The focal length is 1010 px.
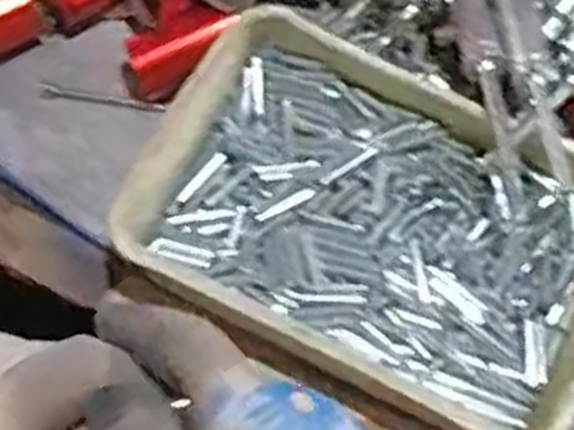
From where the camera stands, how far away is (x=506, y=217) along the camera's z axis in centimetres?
44.2

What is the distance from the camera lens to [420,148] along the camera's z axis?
0.45 meters

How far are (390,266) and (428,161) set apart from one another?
0.170 ft

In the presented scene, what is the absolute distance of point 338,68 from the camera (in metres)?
0.47

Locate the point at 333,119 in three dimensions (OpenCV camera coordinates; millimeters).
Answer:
(21, -44, 460)

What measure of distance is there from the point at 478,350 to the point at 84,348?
0.19 meters

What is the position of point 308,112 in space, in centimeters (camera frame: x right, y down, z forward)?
(1.0, -4.7, 46.3)

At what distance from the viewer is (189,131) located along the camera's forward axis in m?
0.44

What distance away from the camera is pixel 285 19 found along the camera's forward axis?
0.46 metres

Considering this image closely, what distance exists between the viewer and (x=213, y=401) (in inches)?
11.17

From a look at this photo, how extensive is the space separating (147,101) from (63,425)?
0.21 m

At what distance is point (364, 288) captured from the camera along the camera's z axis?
1.422 ft

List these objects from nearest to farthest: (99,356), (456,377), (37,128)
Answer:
1. (99,356)
2. (456,377)
3. (37,128)

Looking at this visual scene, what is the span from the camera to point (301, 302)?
1.406 feet

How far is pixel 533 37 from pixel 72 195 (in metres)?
0.22

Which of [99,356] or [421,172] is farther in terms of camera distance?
[421,172]

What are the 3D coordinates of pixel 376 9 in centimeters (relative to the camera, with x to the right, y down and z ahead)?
(4.3, -10.0, 49.1)

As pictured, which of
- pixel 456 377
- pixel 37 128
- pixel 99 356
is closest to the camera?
pixel 99 356

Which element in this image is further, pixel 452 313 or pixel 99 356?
pixel 452 313

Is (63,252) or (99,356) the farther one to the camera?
(63,252)

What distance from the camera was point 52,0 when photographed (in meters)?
0.49

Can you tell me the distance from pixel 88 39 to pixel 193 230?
119 millimetres

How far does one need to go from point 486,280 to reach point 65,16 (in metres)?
0.24
